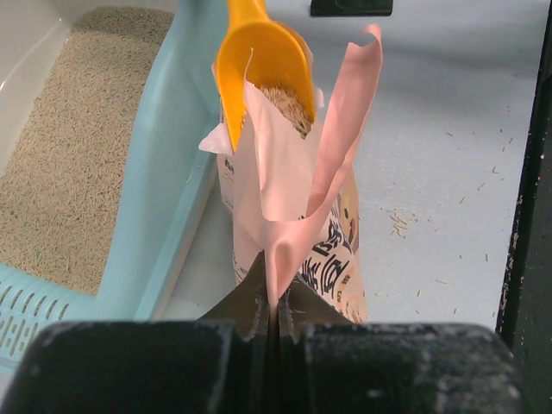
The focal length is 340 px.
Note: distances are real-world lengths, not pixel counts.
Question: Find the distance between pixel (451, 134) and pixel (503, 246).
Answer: 13.5 cm

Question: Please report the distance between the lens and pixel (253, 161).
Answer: 11.4 cm

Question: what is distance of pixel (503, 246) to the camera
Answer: 35.7 cm

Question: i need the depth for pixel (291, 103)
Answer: 17.4 cm

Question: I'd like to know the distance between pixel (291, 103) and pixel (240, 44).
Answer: 4.7 cm

